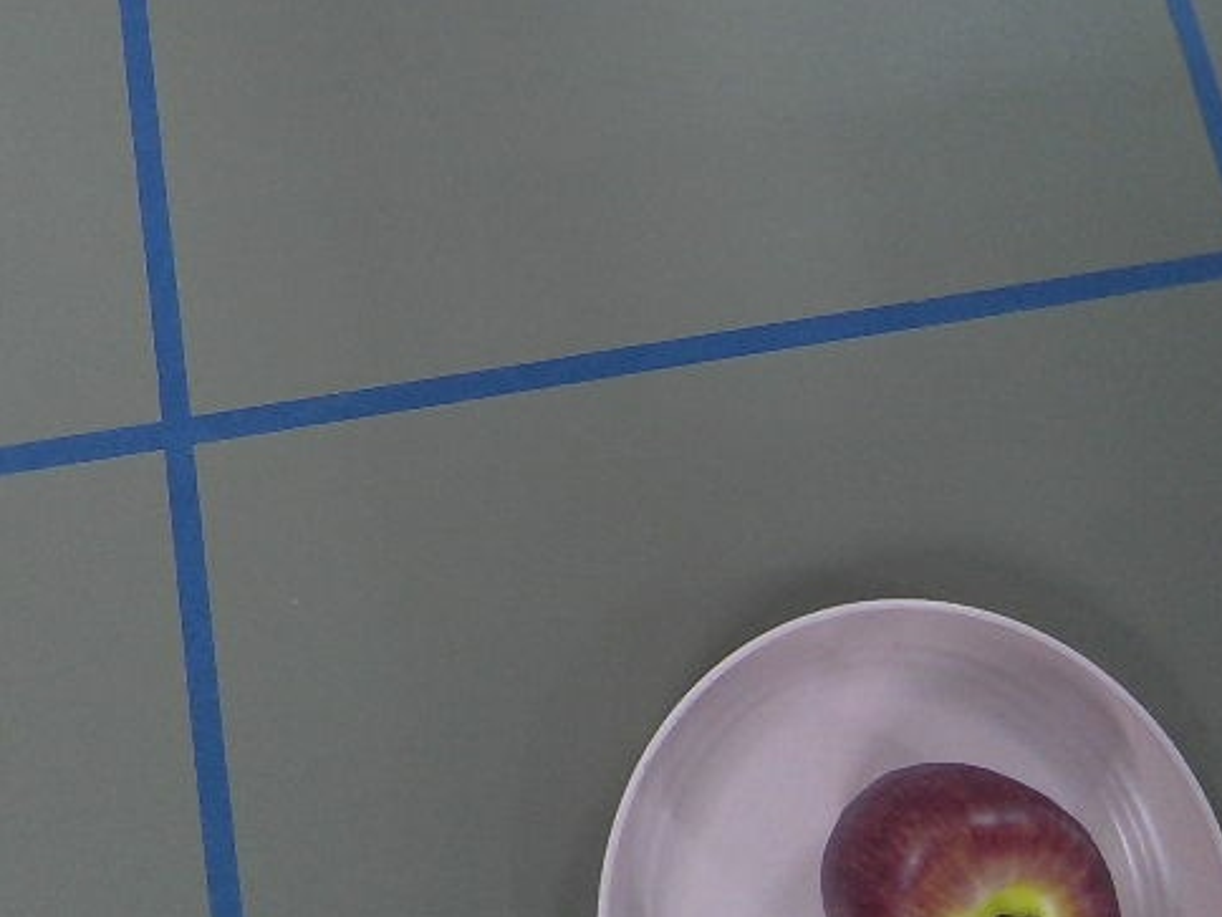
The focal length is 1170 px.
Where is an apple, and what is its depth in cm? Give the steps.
Pixel: (950, 855)
Edges: (824, 853), (1099, 853)
Size in pixels = 1099 - 824 = 275 px
Actual size ≈ 7.6 cm
Distance = focal length * actual size / size in pixels = 1170 * 7.6 / 275 = 32.3 cm
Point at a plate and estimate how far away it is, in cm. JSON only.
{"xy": [849, 693], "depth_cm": 39.6}
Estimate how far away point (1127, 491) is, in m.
0.42
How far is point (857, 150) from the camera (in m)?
0.45
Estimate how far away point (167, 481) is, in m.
0.41
